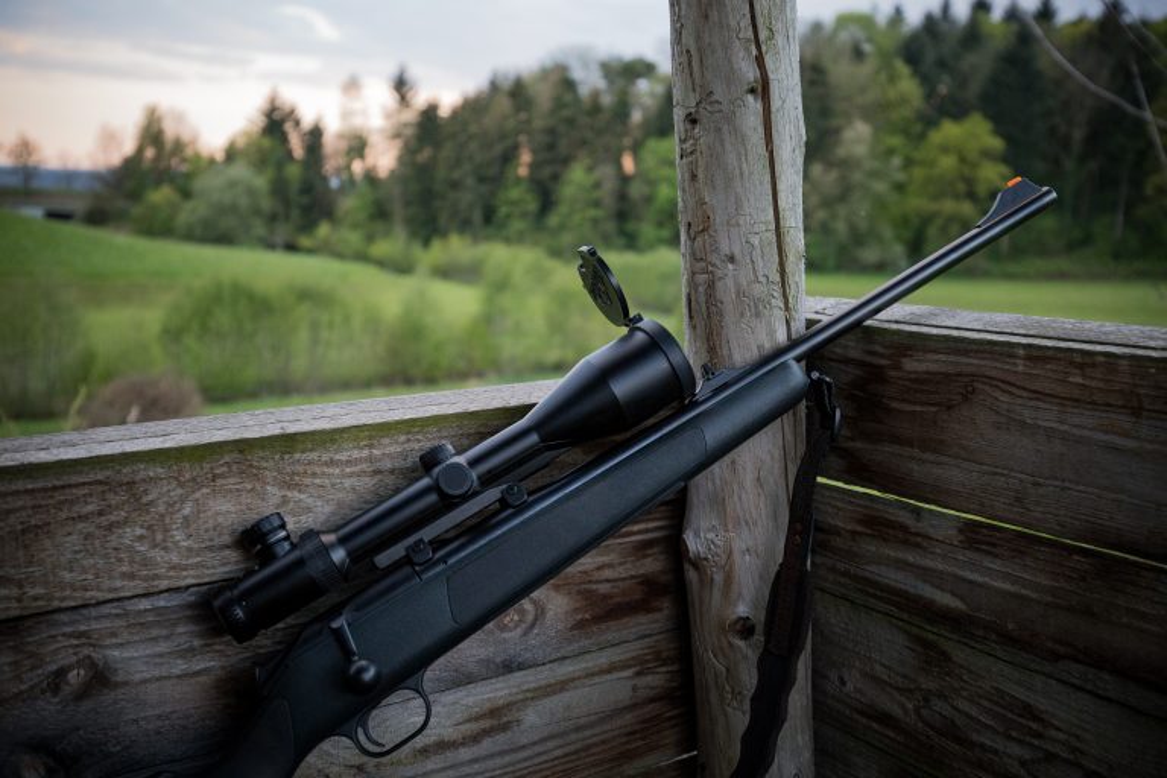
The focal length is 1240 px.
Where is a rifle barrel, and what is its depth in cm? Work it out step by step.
Position in the image: (915, 275)
Edges: (775, 357), (1055, 193)
Size in the image = √((1055 − 775)² + (357 − 193)²) = 324 px
Actual size ≈ 25.0 cm
Depth = focal length × actual size ÷ size in the image = 1240 × 25.0 ÷ 324 = 95.7 cm
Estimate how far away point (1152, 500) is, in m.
0.870
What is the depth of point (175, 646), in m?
0.930
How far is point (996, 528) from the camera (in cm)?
96.3
